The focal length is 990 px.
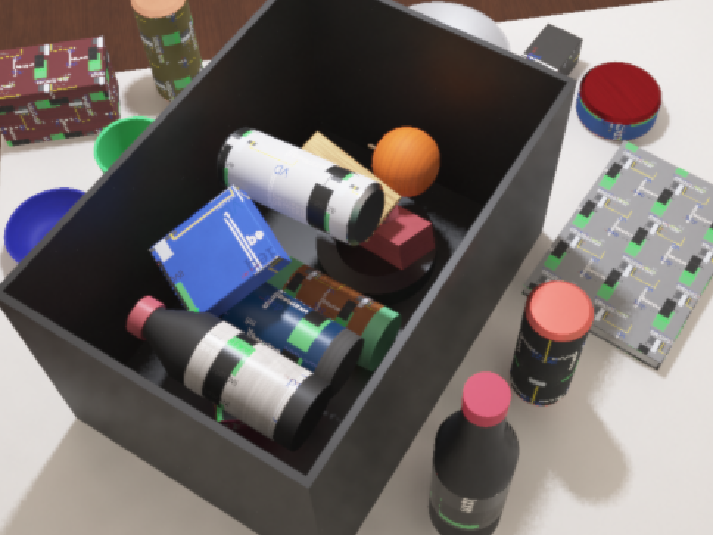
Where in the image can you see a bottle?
[473, 463]

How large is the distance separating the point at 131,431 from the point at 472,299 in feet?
0.933

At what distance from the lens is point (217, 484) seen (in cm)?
75.3

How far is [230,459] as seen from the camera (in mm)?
663

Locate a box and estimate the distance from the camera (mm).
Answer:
(52,90), 967 mm

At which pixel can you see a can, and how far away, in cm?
[167, 34], 95.8 cm

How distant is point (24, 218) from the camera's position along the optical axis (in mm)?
960

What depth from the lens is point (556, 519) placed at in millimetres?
814

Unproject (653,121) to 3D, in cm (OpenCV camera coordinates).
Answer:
(30.5, -14.9, 99.8)

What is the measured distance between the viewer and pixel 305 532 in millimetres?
710

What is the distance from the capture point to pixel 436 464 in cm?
70.4

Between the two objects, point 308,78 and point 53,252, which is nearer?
point 53,252

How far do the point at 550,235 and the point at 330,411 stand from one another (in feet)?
0.903

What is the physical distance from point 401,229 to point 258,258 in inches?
6.24

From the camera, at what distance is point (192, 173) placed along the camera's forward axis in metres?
0.835

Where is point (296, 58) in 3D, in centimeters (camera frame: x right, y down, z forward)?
(-5.5, -19.2, 90.4)

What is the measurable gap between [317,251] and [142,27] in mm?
281

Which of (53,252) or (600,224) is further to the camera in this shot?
(600,224)

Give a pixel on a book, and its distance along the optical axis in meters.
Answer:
(643, 249), 0.922 meters

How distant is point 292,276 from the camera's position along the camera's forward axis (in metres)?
0.871
